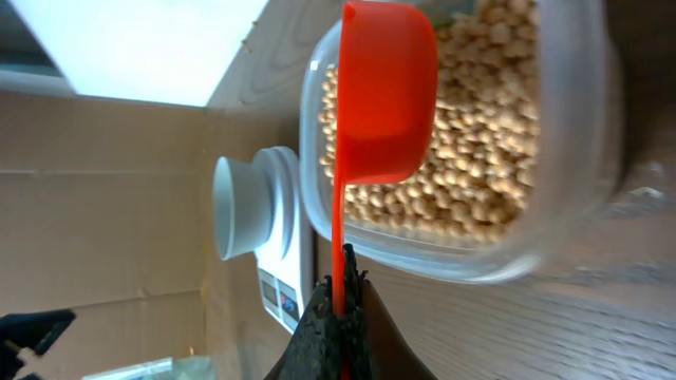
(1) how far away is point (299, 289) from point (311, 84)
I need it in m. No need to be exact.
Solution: 0.23 m
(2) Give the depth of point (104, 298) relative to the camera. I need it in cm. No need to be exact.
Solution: 100 cm
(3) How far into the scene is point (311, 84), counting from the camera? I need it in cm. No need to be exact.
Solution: 21 cm
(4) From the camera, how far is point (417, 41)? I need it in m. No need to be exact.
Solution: 0.10 m
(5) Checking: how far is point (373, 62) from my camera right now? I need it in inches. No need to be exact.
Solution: 4 in
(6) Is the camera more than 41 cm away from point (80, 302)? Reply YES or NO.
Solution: YES
